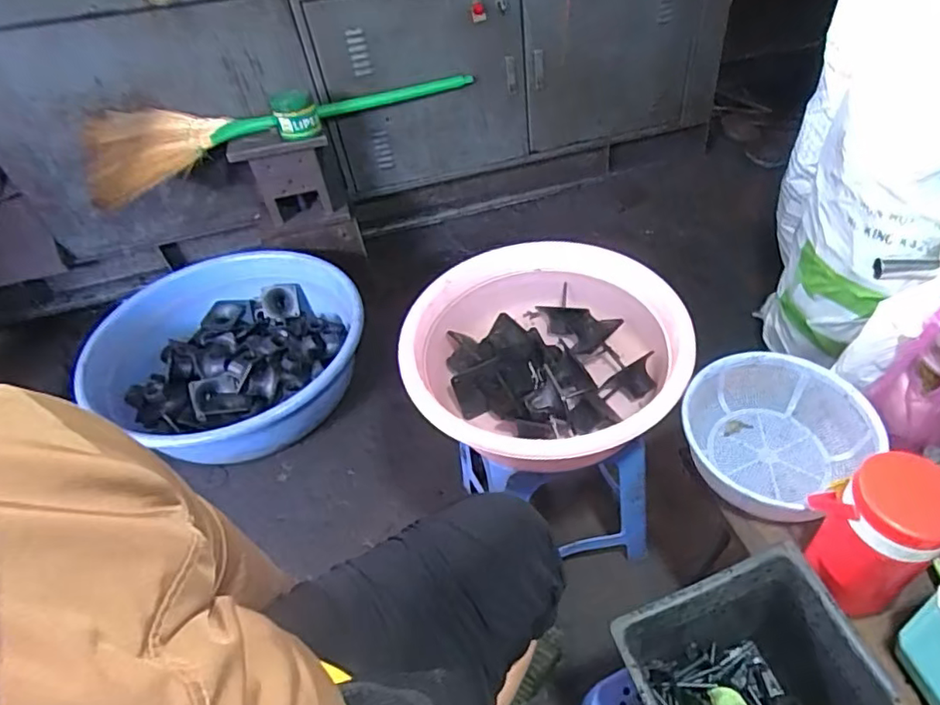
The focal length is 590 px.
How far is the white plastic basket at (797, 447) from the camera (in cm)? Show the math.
Edge pixels: (684, 434), (887, 434)
Real size: about 29.9 cm
Apparent size = 887 - 684 = 203 px
Depth = focal length * real size / apparent size = 590 * 29.9 / 203 = 86.9 cm
